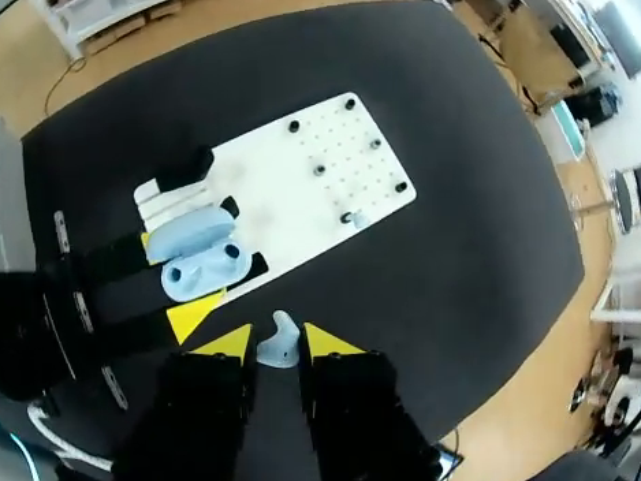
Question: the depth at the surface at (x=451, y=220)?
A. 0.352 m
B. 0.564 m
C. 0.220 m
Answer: A.

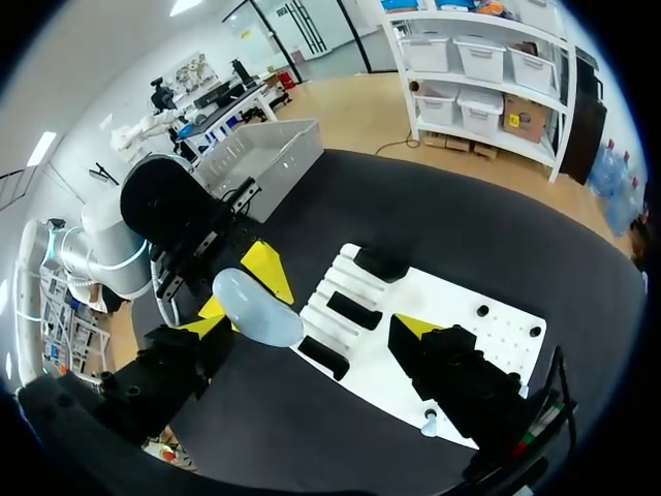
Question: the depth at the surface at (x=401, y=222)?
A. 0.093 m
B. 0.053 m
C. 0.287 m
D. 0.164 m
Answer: C.

